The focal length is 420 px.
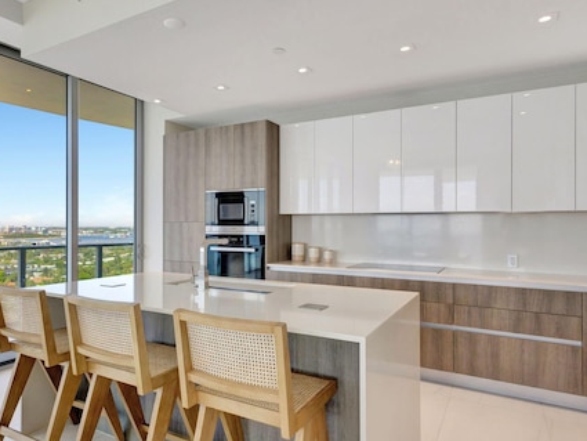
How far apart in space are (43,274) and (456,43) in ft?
13.2

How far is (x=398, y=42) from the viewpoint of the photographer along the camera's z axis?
9.36 feet

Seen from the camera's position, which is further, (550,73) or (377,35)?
(550,73)

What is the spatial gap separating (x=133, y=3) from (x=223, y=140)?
226 centimetres

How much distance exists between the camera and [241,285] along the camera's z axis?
8.73 ft

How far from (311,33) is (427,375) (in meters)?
2.80

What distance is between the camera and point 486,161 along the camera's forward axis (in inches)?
143

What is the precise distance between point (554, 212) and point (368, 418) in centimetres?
288

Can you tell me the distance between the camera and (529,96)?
11.4 feet

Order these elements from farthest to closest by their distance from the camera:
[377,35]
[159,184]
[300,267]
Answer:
[159,184] → [300,267] → [377,35]

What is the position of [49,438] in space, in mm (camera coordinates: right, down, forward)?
(-1176, 1047, 1932)

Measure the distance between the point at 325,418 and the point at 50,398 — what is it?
1823 millimetres

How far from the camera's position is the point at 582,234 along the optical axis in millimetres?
3653

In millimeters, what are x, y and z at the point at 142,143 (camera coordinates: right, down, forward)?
(-1898, -973, 5054)

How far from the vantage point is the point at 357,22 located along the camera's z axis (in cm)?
253

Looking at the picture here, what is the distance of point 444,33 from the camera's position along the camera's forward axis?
2742 mm

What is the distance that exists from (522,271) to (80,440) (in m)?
3.51

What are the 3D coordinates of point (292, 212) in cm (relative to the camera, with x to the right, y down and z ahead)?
(-3, -9, 444)

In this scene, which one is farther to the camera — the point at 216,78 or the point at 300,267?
the point at 300,267

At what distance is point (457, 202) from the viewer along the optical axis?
3755 mm

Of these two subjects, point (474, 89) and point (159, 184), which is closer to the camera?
point (474, 89)

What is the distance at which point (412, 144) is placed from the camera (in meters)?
3.89

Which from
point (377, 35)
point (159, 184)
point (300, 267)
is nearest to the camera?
point (377, 35)
